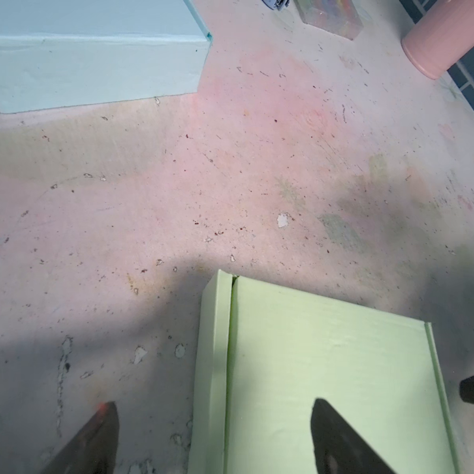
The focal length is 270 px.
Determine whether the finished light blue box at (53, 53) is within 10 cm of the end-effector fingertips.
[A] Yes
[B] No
[B] No

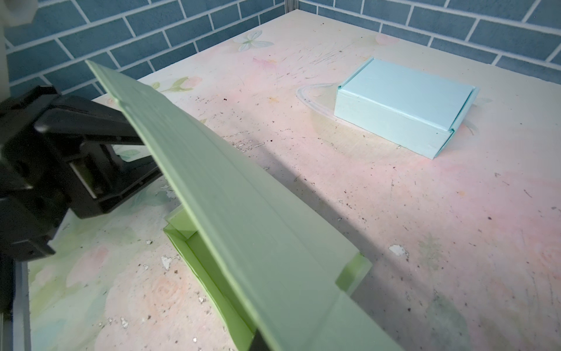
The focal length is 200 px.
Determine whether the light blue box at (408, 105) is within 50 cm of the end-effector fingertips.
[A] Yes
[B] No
[A] Yes

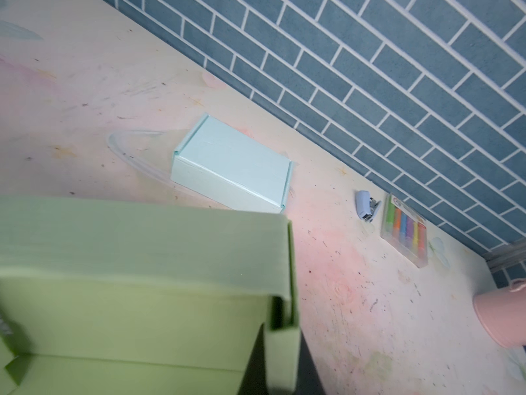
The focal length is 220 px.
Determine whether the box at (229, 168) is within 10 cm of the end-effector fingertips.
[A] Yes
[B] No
[B] No

